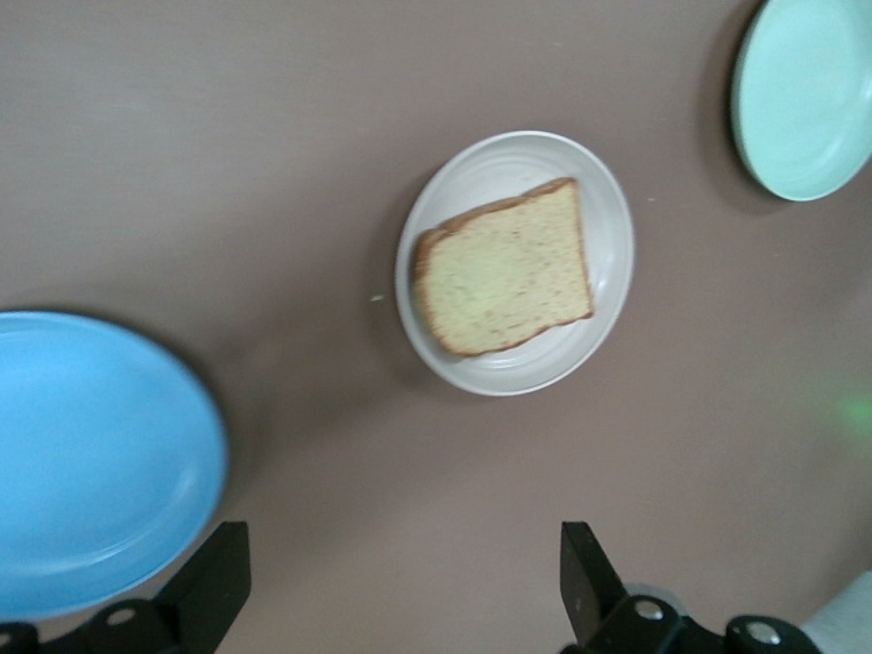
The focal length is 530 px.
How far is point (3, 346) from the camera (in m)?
0.296
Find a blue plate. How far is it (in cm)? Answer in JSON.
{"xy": [113, 450], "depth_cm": 33.7}
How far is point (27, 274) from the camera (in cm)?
30.1
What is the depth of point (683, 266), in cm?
48.7
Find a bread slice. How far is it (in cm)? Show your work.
Pixel: (500, 271)
Edges: (484, 206), (531, 337)
Apparent size = √((531 − 484)² + (337 − 206)²) = 139 px
Actual size ≈ 11.2 cm
Depth = focal length × actual size / apparent size = 530 × 11.2 / 139 = 42.7 cm
